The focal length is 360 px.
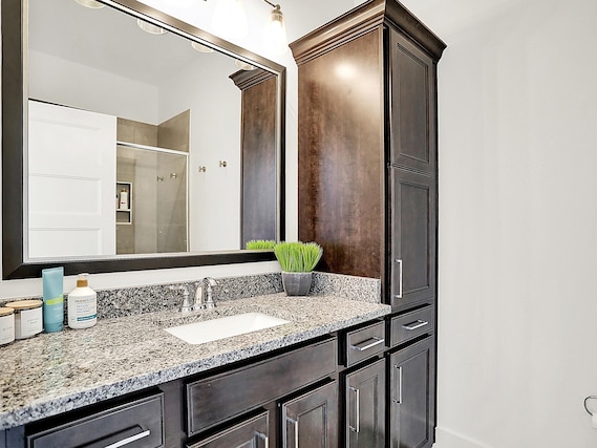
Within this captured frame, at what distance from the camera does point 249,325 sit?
4.76 feet

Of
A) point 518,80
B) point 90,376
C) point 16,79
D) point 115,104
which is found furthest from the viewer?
point 518,80

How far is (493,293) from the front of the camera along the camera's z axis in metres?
1.80

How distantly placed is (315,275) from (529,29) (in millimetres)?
1572

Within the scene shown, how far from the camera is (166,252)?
4.86 feet

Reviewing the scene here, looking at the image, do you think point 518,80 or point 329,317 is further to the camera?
point 518,80

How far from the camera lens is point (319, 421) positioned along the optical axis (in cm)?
122

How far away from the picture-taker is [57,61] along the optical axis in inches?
48.9

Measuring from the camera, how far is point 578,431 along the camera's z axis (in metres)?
1.53

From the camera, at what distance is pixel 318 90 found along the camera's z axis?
1.88 metres

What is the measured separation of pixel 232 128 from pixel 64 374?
1310 millimetres

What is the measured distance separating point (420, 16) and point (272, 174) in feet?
4.22

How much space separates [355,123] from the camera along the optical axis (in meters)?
1.70

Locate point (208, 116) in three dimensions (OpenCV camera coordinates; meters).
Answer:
(-0.43, -0.51, 1.69)

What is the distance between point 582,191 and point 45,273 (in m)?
2.07

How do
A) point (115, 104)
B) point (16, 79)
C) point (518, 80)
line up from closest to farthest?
1. point (16, 79)
2. point (115, 104)
3. point (518, 80)

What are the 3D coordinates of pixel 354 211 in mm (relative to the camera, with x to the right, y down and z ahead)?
(267, -60, 1697)

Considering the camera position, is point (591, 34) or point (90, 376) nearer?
point (90, 376)

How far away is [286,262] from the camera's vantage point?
1.76 metres

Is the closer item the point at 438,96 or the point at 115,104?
the point at 115,104

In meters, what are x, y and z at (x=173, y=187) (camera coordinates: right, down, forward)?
(-0.54, -0.16, 1.55)

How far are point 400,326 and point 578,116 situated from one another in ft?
3.97

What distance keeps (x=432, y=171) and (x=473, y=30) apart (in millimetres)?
759
